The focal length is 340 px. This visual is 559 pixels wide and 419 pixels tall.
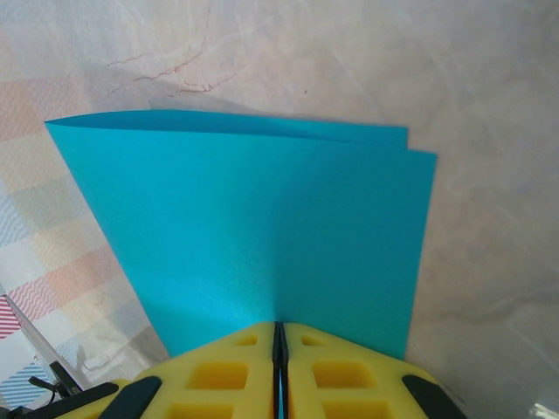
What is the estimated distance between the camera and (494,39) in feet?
0.131

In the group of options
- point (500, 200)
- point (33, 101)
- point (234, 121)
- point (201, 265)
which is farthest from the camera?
point (33, 101)

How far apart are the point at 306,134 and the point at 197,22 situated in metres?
0.032

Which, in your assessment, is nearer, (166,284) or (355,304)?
(355,304)

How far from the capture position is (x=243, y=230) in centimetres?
8.1

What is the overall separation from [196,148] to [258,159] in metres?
0.017

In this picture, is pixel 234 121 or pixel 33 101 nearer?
pixel 234 121

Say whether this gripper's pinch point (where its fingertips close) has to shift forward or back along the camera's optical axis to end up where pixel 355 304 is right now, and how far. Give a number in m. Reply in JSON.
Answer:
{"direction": "back", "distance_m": 0.021}

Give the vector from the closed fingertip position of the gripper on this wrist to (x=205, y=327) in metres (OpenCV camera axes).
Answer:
(-0.026, 0.005, 0.026)

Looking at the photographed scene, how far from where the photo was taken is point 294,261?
0.250ft

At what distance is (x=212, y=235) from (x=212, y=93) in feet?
0.115

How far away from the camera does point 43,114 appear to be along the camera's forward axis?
140 mm

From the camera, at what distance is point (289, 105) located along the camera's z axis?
6.2 centimetres

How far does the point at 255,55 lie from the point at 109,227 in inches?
3.41

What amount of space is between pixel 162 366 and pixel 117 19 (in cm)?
8.1

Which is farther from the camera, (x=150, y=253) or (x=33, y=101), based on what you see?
(x=33, y=101)

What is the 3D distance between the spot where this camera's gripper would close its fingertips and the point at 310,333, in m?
0.015

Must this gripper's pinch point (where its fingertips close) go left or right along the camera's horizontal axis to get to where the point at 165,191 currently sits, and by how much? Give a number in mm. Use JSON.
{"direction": "left", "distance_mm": 31}

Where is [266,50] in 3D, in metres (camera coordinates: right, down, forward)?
(-0.001, -0.028, 0.060)

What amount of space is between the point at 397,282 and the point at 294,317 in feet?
0.104

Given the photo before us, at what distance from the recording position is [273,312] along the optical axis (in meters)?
0.090

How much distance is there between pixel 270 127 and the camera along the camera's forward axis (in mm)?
66

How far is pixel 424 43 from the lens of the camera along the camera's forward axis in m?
0.045

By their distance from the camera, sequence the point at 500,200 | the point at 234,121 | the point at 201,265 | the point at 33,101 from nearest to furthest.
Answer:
the point at 500,200
the point at 234,121
the point at 201,265
the point at 33,101

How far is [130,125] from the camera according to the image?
87mm

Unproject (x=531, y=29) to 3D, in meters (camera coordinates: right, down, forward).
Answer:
(0.028, -0.020, 0.038)

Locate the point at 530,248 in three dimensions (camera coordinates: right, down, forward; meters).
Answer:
(0.035, 0.005, 0.047)
